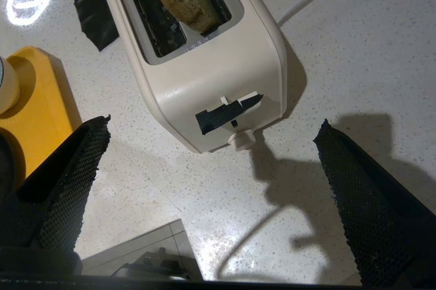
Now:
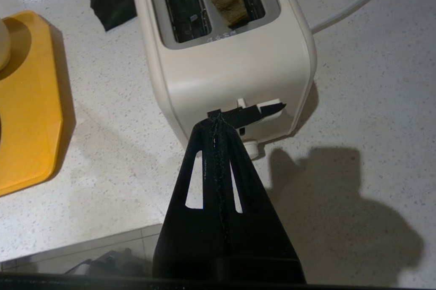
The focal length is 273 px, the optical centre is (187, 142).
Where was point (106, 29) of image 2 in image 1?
[99, 49]
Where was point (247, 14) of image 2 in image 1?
[215, 19]
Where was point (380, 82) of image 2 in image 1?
[364, 50]
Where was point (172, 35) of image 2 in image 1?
[153, 51]
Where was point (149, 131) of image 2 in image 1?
[154, 137]
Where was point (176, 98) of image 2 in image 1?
[165, 107]
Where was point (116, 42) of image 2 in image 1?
[110, 59]
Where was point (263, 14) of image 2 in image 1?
[230, 17]
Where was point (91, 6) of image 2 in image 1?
[82, 30]
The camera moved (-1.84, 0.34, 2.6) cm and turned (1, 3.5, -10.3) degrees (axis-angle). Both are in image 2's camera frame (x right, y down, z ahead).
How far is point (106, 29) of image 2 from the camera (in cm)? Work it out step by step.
Match in image 1: (99, 49)
Lens distortion: small
Corrected for the turn = (99, 49) rotated by (-1, -3.5, 10.3) degrees = (99, 37)
Disparity in y = 37 - 29 = 8 px, too small to triangulate
Depth by eye ~ 43.8 cm
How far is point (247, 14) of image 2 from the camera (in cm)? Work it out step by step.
Match in image 1: (215, 19)
Lens distortion: small
Corrected for the turn = (215, 19) rotated by (-1, -3.5, 10.3) degrees = (219, 31)
Disparity in x = 219 - 247 = -28 px
Pixels from centre = 219 - 187 = 32 px
Depth = (focal length * move right - pixels from centre * move ahead) / disparity = (273 * (-1.84) - 32 * 2.6) / (-28) = (-502.32 - 83.2) / (-28) = -585.52 / (-28) = 20.9 cm
